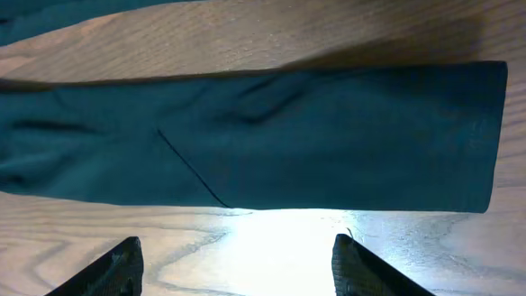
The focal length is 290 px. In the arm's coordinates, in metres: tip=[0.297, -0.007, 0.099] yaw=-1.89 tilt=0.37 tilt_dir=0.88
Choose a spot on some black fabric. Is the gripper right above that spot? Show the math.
Black fabric: pixel (367, 139)
Spot straight below the gripper: (287, 166)
Gap right in the picture ≈ 0.042 m
Gap up in the picture ≈ 0.021 m
Picture right, in the arm's axes = (cos(yaw), sin(yaw)) = (cos(-1.89), sin(-1.89)) = (-0.314, -0.949)
Picture up, in the arm's axes = (-sin(yaw), cos(yaw)) = (0.949, -0.314)
Move = gap right · picture right + gap up · picture up = 0.042 · (-0.314, -0.949) + 0.021 · (0.949, -0.314) = (0.007, -0.046) m
Target = tip + move = (0.297, -0.007) + (0.007, -0.046) = (0.304, -0.053) m
Distance to move = √(0.007² + (-0.046)²) = 0.047 m
Lined up (within 0.02 m)? 0.047 ≥ 0.02, so no
